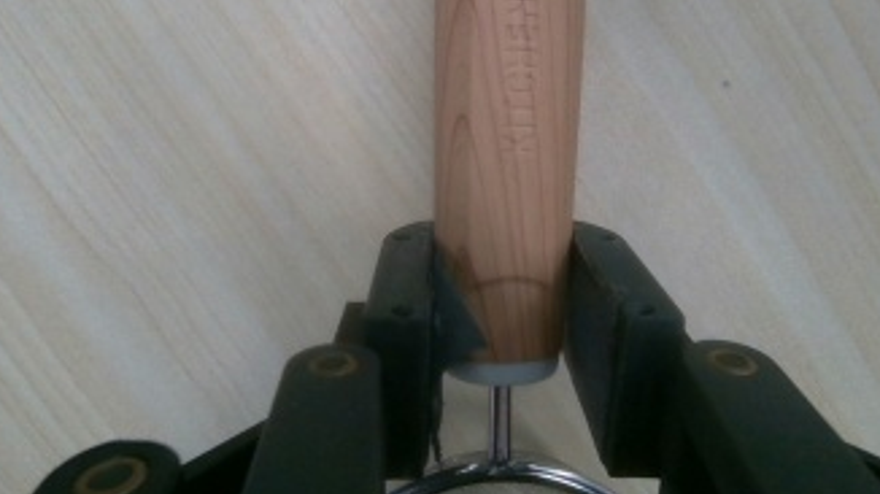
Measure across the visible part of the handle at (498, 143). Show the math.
Physical span ≈ 2.2 cm
Opposite edges: (435, 142), (575, 146)
Span in the image = √((575 - 435)² + (146 - 142)²) = 140 px
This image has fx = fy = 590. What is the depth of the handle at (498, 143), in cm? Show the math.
Distance from the camera = focal length × physical span / span in the image = 590 × 2.2 / 140 = 9.3 cm
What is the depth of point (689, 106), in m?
0.135
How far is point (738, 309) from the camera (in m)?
0.139
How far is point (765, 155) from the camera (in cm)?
13.6
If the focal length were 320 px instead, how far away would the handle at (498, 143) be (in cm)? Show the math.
Distance from the camera = focal length × physical span / span in the image = 320 × 2.2 / 140 = 5.0 cm
